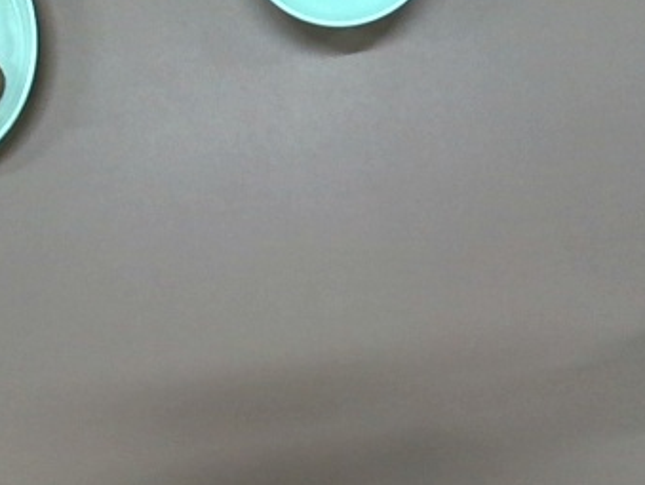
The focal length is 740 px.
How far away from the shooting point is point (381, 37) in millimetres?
552

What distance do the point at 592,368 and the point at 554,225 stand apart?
11.6 centimetres

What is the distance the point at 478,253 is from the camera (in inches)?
22.17

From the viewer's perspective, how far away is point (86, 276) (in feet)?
1.831

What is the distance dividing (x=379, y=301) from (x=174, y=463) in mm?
207

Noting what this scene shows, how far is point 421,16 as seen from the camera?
0.551 metres

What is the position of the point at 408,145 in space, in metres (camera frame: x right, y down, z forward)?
(0.062, -0.070, 0.557)

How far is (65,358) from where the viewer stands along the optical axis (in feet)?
1.843

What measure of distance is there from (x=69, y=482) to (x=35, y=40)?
33.4 centimetres

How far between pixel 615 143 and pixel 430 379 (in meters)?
0.222

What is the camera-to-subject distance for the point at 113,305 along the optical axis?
22.04 inches

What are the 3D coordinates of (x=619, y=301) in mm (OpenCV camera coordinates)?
(228, 46, 568)

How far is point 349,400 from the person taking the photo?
0.569m

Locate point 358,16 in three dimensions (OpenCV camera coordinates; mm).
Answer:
(24, -153, 527)

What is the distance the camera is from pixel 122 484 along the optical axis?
569 mm

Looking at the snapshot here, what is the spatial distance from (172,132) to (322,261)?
146 millimetres

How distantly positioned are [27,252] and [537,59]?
403 mm

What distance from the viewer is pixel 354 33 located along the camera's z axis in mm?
551
